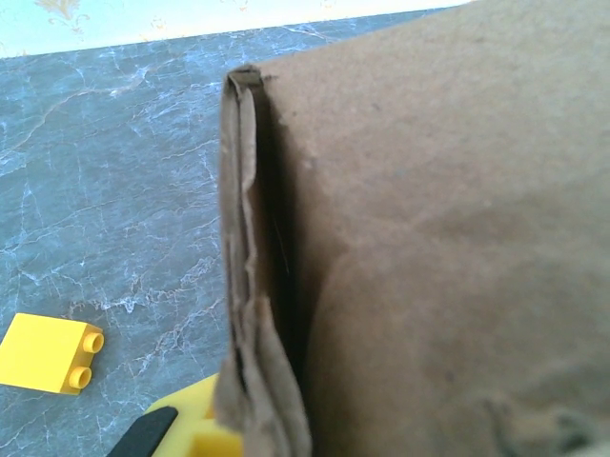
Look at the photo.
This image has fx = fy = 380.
Q: Compare the depth of the surface at <171, 399> and the surface at <61, 259>. Which is farther?
1: the surface at <171, 399>
2: the surface at <61, 259>
A: 2
Q: So is the surface at <125, 328> further from the camera than 40 cm, would you say?
1: No
2: Yes
A: 1
Q: Find the depth of the surface at <49, 297>.
1: 12.5 cm
2: 20.2 cm
A: 2
